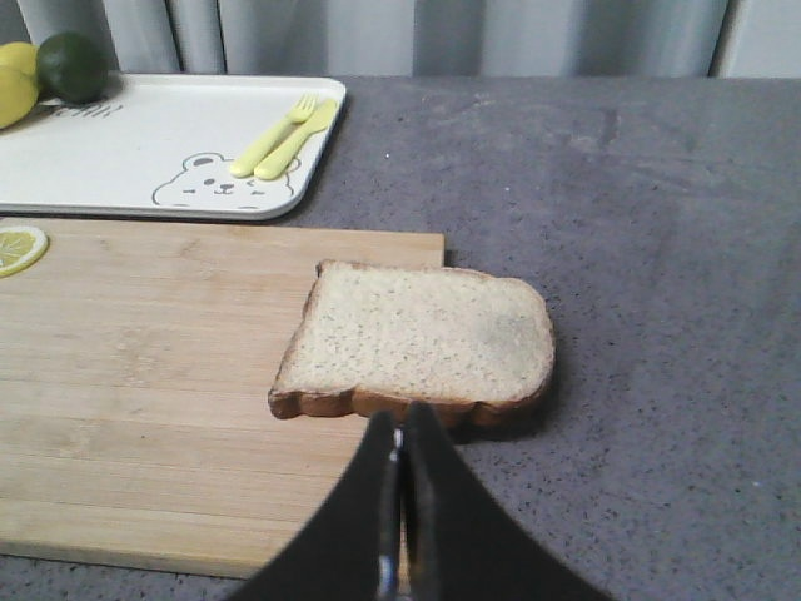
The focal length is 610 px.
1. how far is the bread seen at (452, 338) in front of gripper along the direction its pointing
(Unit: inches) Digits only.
7.6
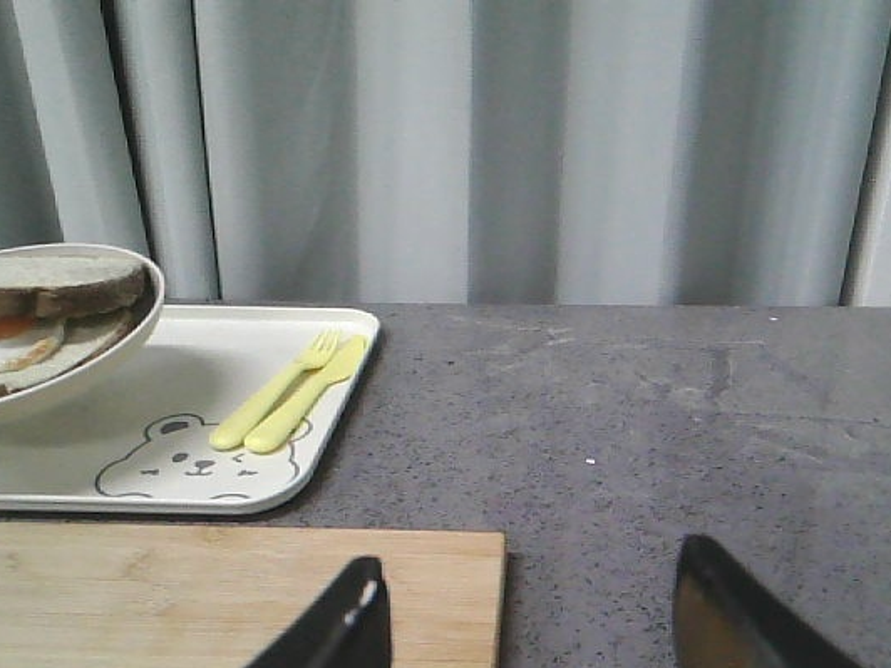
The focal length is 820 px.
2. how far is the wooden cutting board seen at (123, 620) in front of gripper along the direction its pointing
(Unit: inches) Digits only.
7.9
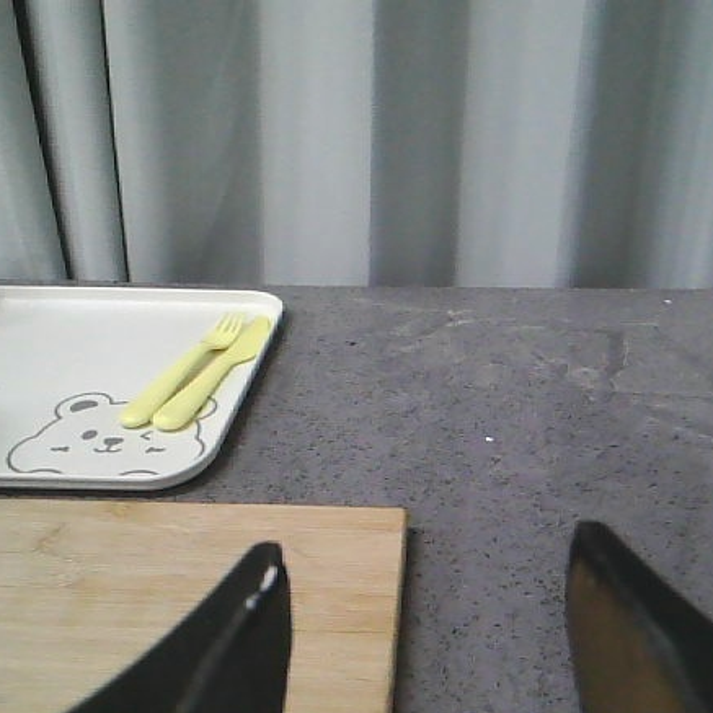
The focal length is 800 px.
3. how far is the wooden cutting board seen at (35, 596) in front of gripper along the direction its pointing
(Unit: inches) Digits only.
7.9
